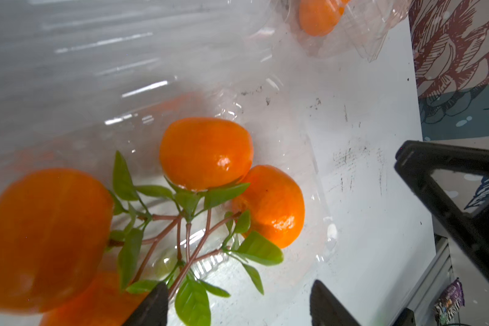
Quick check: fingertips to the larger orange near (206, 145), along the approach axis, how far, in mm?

Approx. 52 millimeters.

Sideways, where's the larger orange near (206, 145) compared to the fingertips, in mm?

19 millimeters to the left, more or less.

